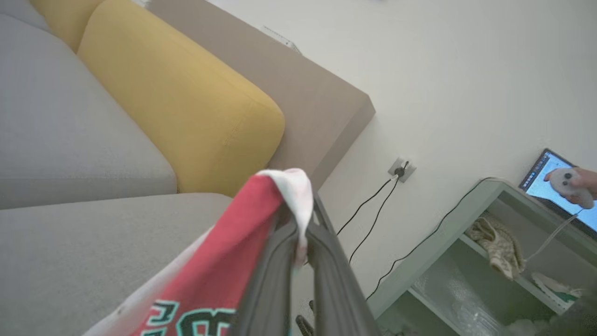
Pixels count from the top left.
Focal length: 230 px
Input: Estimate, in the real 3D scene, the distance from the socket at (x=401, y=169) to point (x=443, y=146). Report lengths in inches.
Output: 6.7 in
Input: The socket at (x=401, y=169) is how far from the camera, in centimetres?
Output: 84.1 cm
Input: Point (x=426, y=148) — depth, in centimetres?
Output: 83.8 cm
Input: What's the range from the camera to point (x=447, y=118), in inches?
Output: 32.2 in
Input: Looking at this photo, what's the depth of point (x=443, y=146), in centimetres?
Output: 82.3 cm
